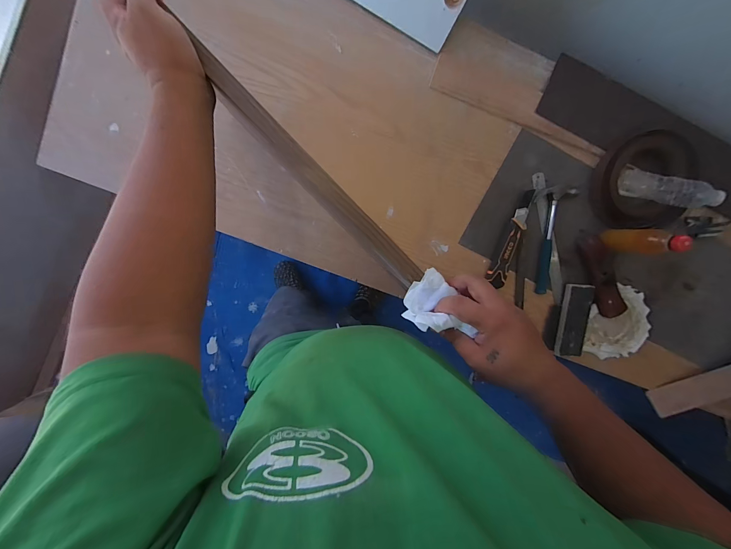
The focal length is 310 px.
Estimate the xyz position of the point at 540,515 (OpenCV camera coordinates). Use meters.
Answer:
(0.106, 0.145, 0.186)

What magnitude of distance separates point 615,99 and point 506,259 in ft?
1.310

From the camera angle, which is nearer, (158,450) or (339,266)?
(158,450)

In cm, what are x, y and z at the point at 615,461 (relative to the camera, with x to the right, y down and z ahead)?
(24.8, 18.5, 30.7)

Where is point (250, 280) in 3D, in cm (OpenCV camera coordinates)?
(-47.9, 2.7, 128.7)

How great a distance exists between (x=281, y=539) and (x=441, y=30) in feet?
2.571

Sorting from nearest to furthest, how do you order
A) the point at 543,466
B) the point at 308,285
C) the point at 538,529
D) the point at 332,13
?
the point at 538,529, the point at 543,466, the point at 332,13, the point at 308,285

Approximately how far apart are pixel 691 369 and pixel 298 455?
982 mm

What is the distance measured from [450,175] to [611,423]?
535 mm

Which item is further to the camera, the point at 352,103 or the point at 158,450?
the point at 352,103

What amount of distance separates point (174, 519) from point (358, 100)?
2.319 ft

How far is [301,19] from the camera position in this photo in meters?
0.628

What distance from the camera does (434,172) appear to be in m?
0.690

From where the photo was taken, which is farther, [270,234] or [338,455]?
[270,234]

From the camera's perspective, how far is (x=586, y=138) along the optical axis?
712 millimetres

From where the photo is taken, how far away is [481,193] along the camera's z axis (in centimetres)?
70.1

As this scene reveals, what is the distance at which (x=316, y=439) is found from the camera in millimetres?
225

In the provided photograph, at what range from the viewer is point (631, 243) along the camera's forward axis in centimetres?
64.3

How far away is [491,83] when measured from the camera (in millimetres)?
677

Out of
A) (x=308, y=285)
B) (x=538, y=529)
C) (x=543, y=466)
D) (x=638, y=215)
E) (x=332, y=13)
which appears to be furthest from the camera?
(x=308, y=285)

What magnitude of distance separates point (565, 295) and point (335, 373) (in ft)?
2.184

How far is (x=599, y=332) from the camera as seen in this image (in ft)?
2.456

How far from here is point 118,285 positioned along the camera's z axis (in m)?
0.241
